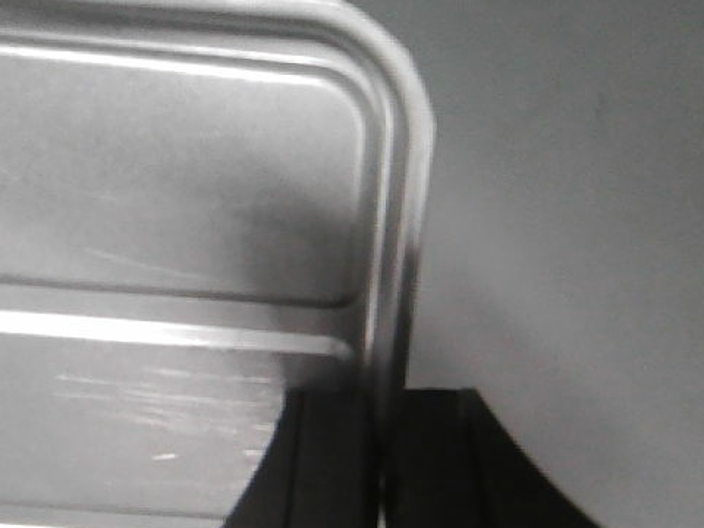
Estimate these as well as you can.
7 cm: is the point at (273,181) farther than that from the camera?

yep

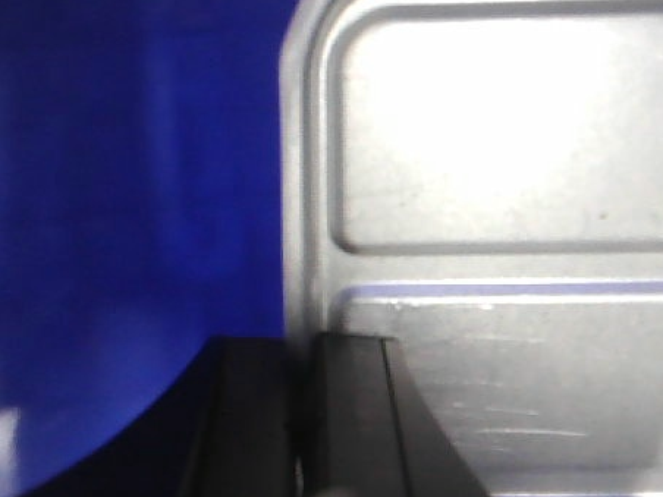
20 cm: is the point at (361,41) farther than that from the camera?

nope

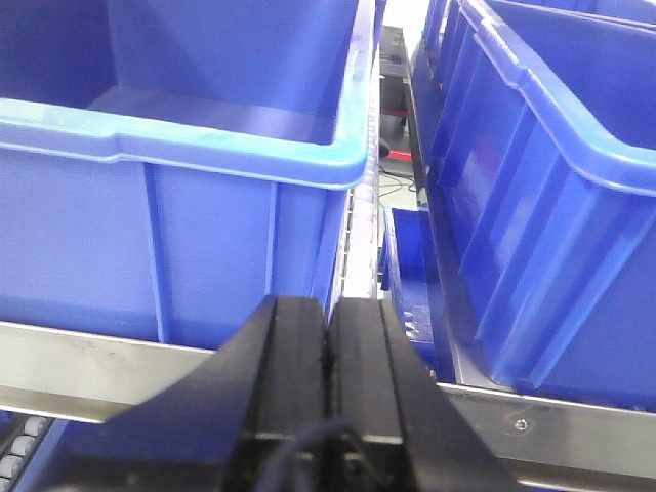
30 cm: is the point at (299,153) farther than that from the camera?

nope

